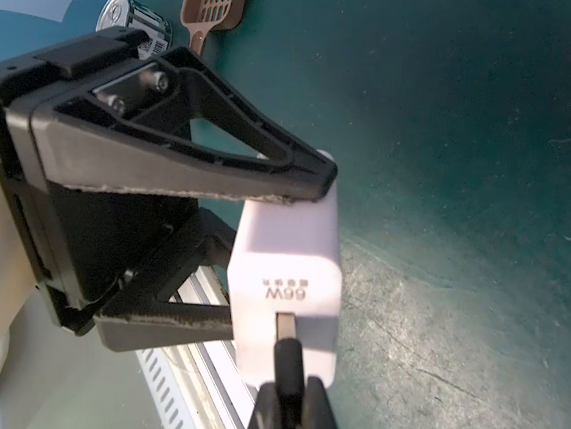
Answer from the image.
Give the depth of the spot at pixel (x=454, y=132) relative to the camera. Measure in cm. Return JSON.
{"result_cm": 27.7}
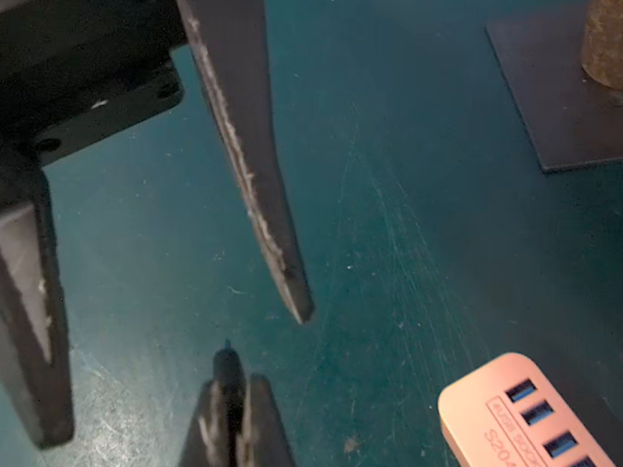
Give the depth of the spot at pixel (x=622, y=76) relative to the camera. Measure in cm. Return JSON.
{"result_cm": 35.6}
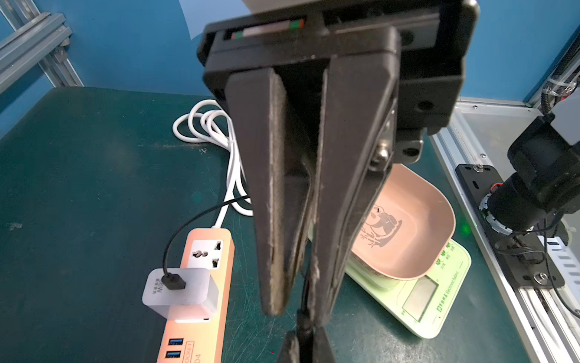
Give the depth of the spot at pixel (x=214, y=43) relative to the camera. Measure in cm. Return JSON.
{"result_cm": 10.5}
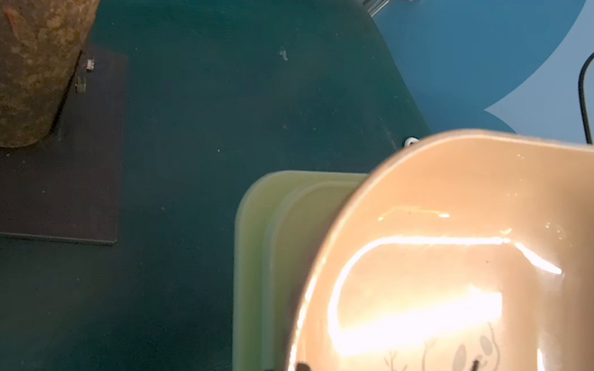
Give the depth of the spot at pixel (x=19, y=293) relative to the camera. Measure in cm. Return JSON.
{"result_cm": 19.4}
